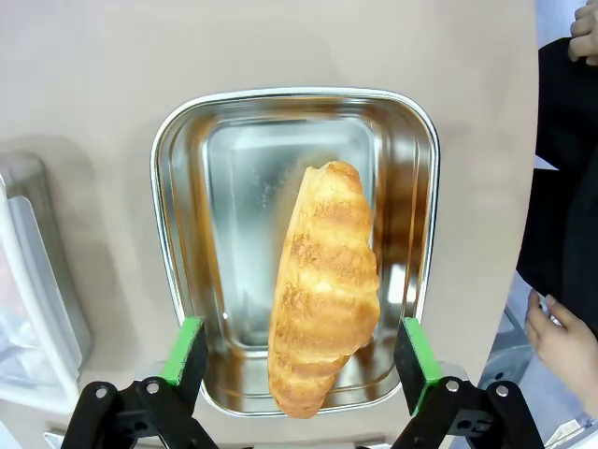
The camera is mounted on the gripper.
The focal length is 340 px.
**Question:** how wide the croissant seen at column 324, row 317 is? In inches, please.
**Answer:** That'd be about 1.9in.

**Question:** What's the z-distance of the croissant seen at column 324, row 317 from the camera? In inches, please.
**Answer:** It's about 5.8in away.

